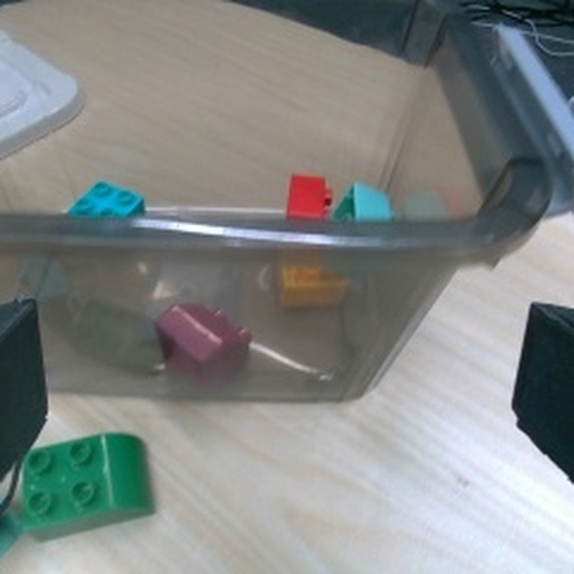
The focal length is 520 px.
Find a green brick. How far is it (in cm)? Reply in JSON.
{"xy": [84, 479], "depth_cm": 20.2}
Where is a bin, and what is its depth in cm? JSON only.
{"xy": [510, 190], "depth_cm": 14.2}
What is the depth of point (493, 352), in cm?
26.0
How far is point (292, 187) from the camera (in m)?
0.284
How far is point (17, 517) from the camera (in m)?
0.210
